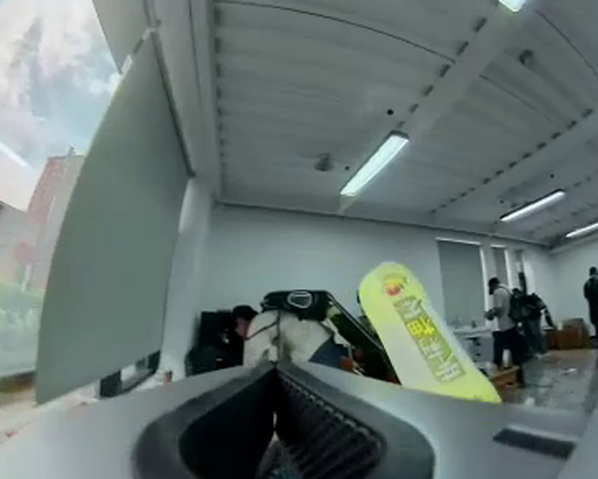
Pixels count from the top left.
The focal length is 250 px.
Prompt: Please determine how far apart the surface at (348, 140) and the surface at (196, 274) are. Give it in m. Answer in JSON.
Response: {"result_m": 2.2}

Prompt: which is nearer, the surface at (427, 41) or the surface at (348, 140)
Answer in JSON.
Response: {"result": "surface at (427, 41)"}

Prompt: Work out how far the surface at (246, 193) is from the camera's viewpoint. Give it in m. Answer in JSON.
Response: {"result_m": 3.6}

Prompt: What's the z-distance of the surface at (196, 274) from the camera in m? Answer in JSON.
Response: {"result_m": 2.5}

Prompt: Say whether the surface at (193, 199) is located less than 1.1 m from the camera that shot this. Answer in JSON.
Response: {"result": false}

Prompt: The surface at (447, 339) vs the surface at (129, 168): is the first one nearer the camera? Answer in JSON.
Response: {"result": true}

